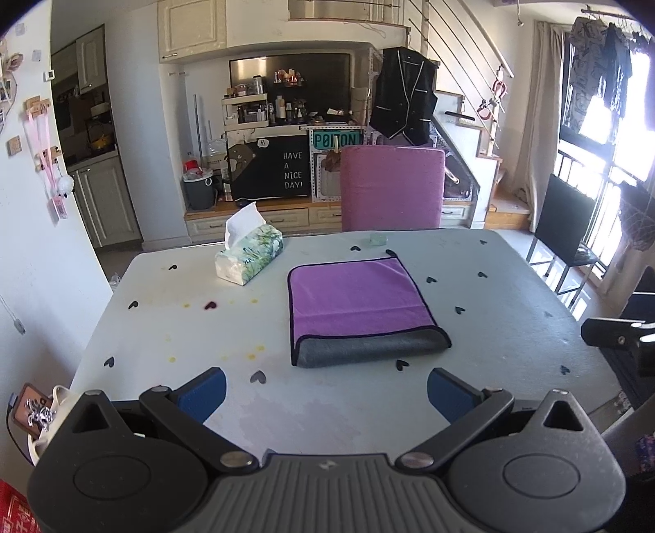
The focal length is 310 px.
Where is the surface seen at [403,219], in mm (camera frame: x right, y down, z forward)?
(550, -563, 2093)

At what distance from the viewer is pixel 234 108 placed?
1809 millimetres

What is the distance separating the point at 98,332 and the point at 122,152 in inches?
74.00

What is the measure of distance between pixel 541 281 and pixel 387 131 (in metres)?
1.60

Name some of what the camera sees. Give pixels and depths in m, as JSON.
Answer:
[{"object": "towel", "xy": [360, 305], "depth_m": 0.641}, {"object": "soft tissue pack", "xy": [249, 256], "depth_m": 0.685}, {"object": "pale tabletop", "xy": [511, 327], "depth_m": 0.587}, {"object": "purple chair", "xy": [392, 189], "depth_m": 1.952}]

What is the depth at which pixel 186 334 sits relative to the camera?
1.905 ft

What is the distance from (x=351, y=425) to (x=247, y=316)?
0.31 metres

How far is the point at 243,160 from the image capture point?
2024 millimetres

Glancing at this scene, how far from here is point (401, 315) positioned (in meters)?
0.62

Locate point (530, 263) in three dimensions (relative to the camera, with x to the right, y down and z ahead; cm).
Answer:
(146.3, -25.3, 182.8)

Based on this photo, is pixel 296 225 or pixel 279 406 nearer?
pixel 279 406

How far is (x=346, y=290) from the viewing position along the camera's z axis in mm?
679

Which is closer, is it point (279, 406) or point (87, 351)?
point (279, 406)

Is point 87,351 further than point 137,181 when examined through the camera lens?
No

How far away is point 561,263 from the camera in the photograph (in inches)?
77.69

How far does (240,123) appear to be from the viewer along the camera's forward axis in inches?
73.05

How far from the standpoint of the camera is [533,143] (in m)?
2.18

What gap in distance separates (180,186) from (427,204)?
185.6 cm
